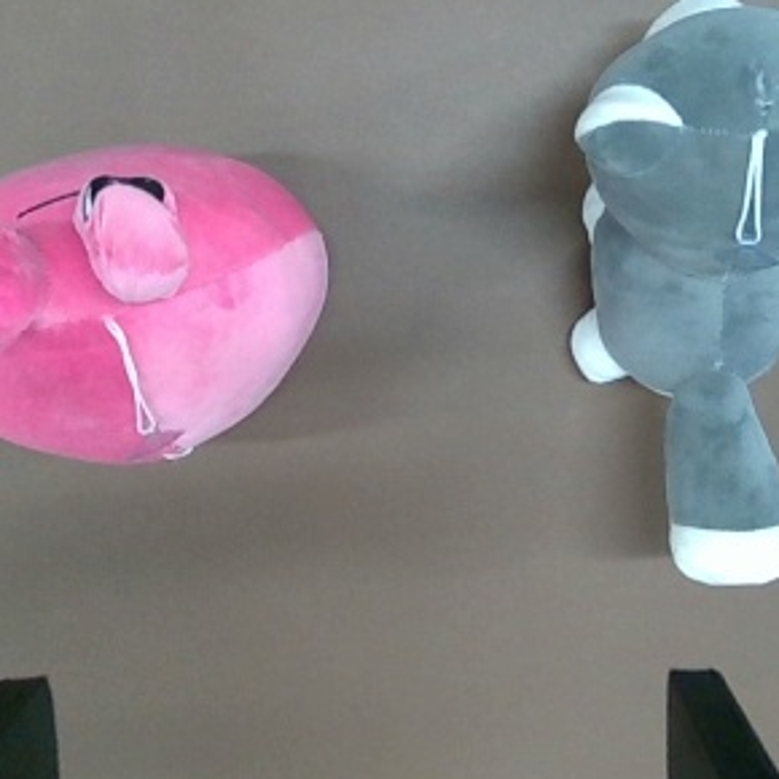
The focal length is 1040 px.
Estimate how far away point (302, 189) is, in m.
0.56
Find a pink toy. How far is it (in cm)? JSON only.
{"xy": [116, 296], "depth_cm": 38.3}
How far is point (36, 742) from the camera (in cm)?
14.4
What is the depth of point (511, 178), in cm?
55.9
